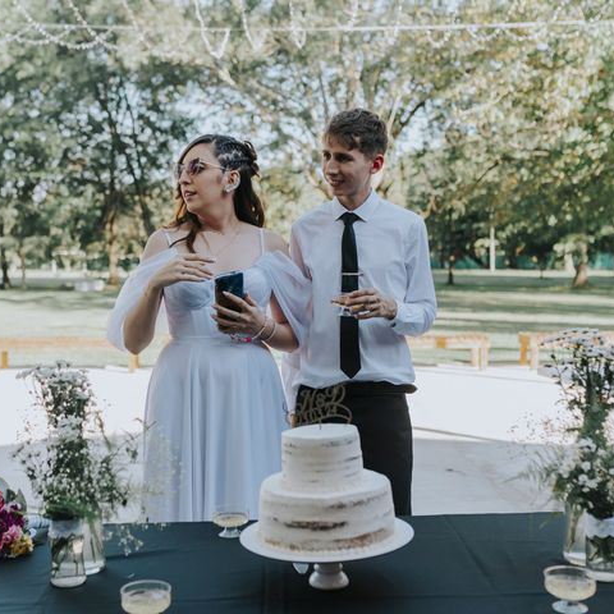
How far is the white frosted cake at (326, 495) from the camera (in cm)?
186.6
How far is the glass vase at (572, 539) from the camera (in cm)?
212.7
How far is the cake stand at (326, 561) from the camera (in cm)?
194.5
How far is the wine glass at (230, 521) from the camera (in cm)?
235.9
